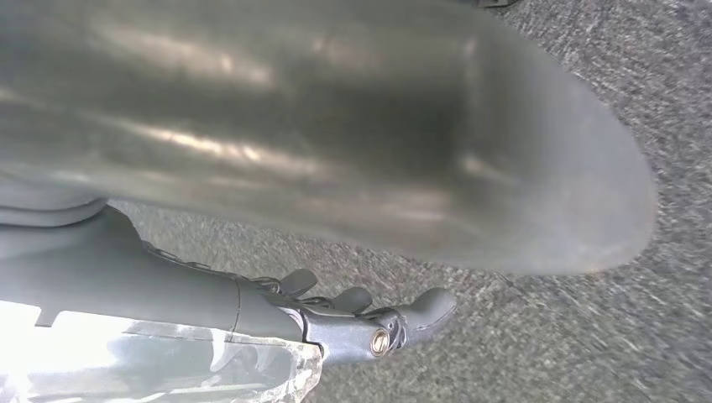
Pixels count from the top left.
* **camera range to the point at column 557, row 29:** 0.501 m.
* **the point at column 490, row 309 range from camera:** 0.584 m.
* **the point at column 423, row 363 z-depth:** 0.662 m.
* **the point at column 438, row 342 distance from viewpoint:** 0.641 m.
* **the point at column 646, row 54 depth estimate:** 0.450 m.
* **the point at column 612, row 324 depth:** 0.490 m.
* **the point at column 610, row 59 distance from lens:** 0.469 m.
